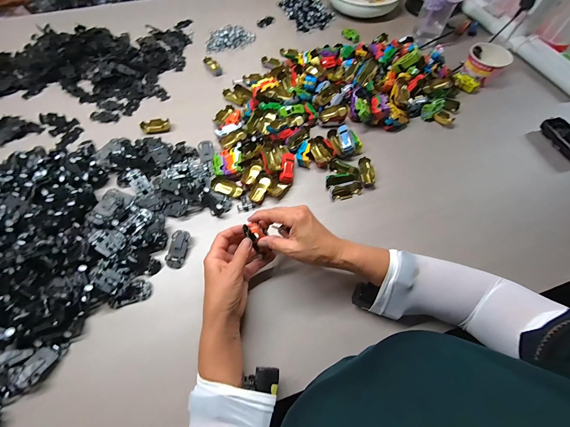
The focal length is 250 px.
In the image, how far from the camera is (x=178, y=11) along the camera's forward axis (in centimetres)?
84.5

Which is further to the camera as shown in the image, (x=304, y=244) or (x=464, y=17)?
(x=464, y=17)

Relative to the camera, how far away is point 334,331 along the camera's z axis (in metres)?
0.400

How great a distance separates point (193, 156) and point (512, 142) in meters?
0.716

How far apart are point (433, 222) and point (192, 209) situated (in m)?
0.600

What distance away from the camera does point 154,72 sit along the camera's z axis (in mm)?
670

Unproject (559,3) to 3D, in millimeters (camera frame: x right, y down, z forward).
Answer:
(655, -502, 593)

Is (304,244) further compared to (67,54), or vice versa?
(67,54)

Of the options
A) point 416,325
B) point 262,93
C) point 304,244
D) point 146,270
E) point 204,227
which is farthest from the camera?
point 262,93

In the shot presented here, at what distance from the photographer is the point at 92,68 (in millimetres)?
651

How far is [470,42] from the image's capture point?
75.0cm

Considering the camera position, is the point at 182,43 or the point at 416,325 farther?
the point at 182,43

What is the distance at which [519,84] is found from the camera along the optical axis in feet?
2.066

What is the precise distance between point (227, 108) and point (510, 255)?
2.474 feet

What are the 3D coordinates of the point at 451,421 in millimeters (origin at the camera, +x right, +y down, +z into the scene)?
(141, 176, 211)

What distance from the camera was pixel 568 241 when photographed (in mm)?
516

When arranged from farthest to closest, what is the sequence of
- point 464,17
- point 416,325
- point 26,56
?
1. point 464,17
2. point 26,56
3. point 416,325

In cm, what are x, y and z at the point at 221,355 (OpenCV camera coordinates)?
(-8.0, 18.0, 31.4)

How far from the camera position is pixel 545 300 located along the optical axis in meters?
0.297

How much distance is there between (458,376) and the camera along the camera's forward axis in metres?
0.228

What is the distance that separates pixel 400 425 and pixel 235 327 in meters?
0.210

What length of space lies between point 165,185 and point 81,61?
492mm

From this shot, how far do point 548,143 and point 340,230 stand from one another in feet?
1.638
